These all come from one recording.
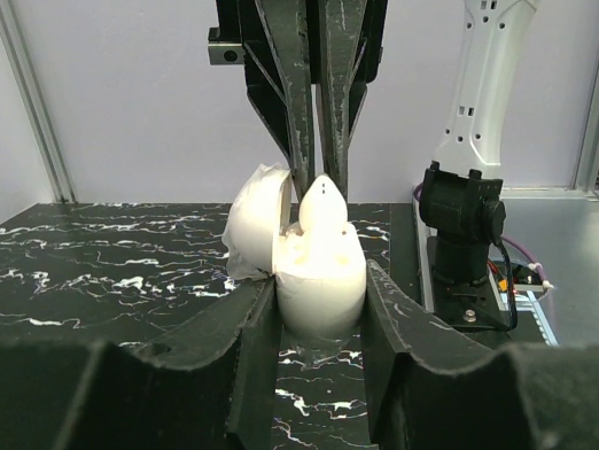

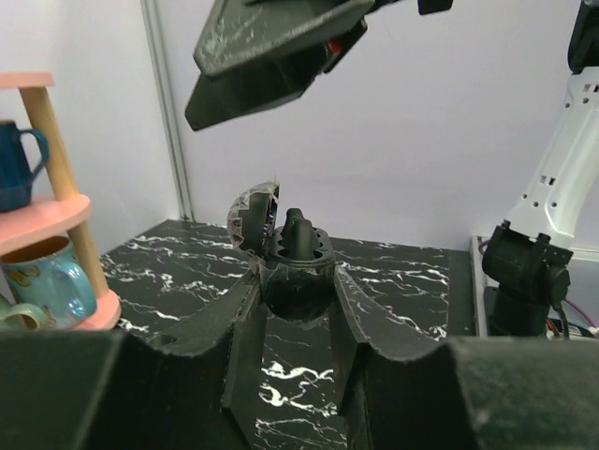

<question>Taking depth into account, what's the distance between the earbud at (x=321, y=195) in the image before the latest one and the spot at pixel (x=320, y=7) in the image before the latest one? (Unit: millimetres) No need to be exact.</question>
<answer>65 millimetres</answer>
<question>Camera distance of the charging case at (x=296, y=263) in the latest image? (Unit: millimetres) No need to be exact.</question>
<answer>111 millimetres</answer>
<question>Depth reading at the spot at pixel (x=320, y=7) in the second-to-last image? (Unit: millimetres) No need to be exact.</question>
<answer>149 millimetres</answer>
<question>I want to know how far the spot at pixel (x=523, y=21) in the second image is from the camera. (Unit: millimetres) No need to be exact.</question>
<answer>604 millimetres</answer>
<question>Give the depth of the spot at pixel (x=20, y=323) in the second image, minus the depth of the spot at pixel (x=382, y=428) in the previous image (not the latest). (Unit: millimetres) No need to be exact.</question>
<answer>361 millimetres</answer>
